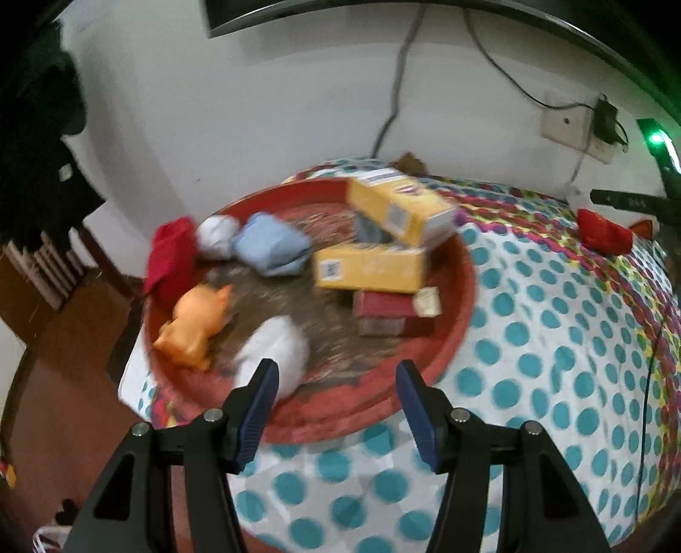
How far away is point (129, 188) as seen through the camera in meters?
0.65

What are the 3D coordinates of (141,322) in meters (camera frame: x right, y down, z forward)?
(-0.431, 0.064, 0.460)

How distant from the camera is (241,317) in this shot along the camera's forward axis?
0.798 ft

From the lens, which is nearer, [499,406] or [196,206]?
[499,406]

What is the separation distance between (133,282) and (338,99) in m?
1.51

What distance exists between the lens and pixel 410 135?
0.37 metres

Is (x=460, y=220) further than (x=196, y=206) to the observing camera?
No

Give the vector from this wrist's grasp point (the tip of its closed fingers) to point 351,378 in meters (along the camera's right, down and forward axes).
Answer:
(0.012, 0.030, 0.061)

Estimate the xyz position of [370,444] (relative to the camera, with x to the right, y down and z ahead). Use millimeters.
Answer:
(24, 103, 157)

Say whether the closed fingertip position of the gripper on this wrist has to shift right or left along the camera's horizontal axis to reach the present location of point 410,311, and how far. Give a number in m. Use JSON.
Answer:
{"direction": "right", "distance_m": 0.056}

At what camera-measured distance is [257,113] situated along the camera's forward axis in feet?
1.31

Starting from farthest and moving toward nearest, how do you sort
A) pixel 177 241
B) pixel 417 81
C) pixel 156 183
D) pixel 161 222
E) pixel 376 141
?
1. pixel 161 222
2. pixel 156 183
3. pixel 376 141
4. pixel 417 81
5. pixel 177 241

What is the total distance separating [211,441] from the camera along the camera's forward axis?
61 mm

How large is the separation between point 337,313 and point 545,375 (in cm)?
19.7

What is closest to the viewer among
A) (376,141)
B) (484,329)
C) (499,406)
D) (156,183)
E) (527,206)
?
(499,406)

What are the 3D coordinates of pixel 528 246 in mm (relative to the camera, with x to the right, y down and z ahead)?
(247, -59, 264)

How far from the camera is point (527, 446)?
0.05 meters

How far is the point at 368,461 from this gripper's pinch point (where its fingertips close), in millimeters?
83

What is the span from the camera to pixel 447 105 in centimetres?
30.6

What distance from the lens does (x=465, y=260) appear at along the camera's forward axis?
8.12 inches

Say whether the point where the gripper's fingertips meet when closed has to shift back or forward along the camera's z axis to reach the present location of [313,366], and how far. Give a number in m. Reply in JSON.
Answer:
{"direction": "forward", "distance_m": 0.072}

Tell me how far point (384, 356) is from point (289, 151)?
43.8cm

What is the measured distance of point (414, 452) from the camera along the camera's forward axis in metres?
0.15

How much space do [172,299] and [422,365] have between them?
0.24 meters

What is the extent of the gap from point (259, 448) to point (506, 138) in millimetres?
519

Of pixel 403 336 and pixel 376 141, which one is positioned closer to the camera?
pixel 403 336

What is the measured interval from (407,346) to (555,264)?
0.23 m
